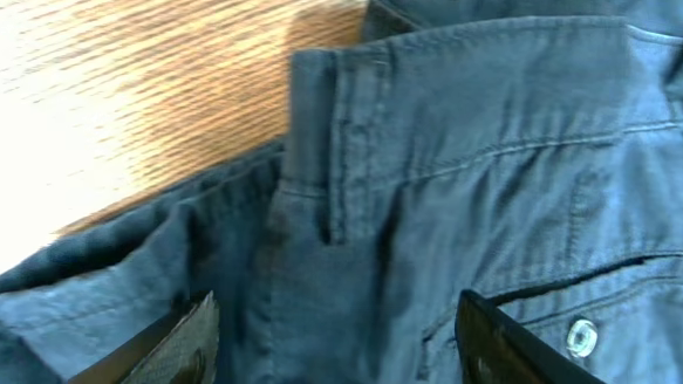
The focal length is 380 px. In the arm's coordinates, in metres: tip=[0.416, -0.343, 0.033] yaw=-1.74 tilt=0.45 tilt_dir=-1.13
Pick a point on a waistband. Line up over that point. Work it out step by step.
Waistband: at (493, 49)
Going straight down, the gripper lands at: (330, 299)
Offset right in the image: about 0.048 m
Offset up in the image: about 0.066 m
Image right, in the arm's axes = (cos(yaw), sin(yaw)) = (cos(-1.74), sin(-1.74)) = (-0.168, -0.986)
Image up, in the arm's axes = (-sin(yaw), cos(yaw)) = (0.986, -0.168)
Move = offset right * image right + offset up * image up = 0.048 * (-0.168, -0.986) + 0.066 * (0.986, -0.168) = (0.057, -0.058) m
New position = tip + move = (0.416, -0.343) + (0.057, -0.058) = (0.473, -0.401) m
Distance to move = sqrt(0.057^2 + (-0.058)^2) = 0.081 m
Lined up before the move (within 0.02 m)? 0.081 >= 0.02, so no
